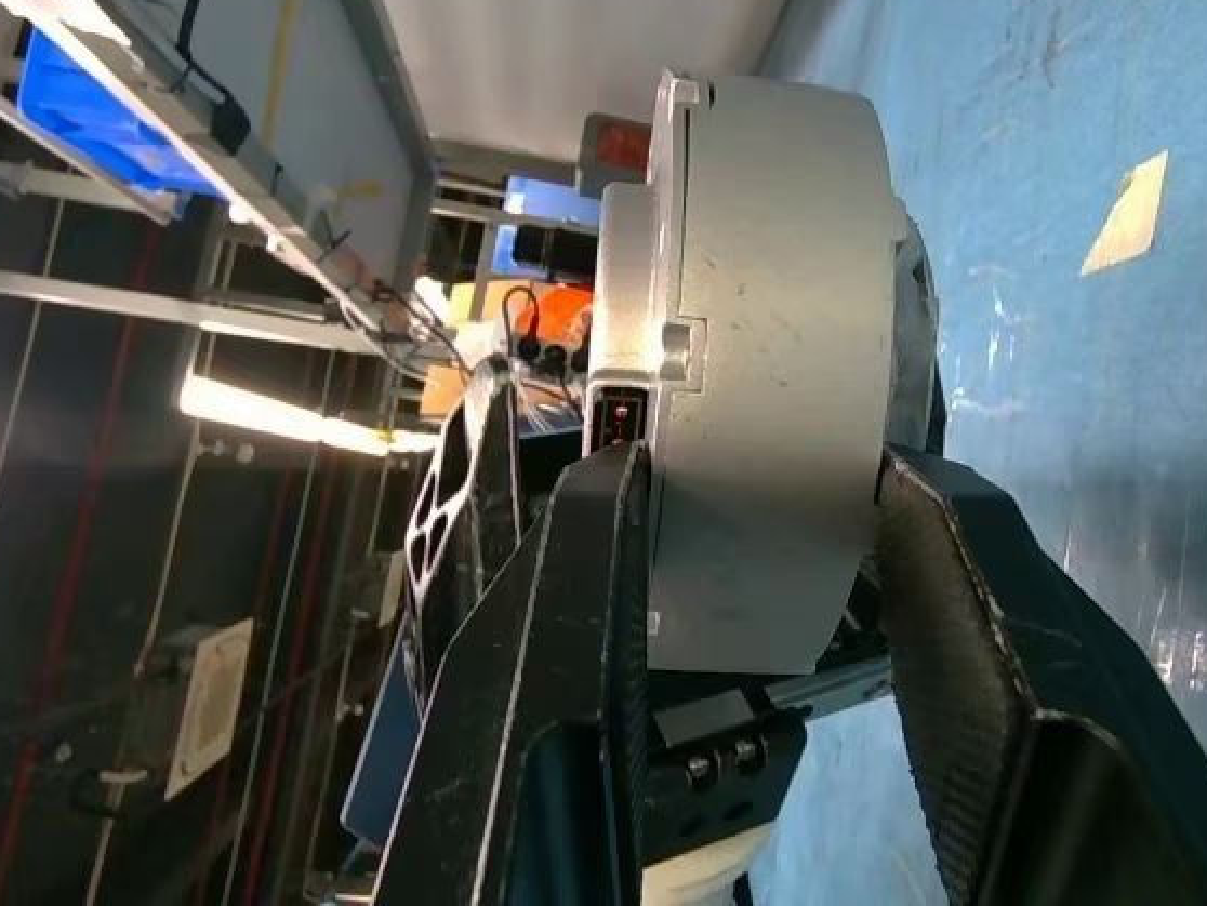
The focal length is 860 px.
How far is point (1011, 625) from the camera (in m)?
0.066
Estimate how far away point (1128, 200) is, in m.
0.224
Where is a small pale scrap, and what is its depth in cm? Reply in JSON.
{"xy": [1125, 210], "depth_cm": 22.4}
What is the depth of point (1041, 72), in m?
0.289
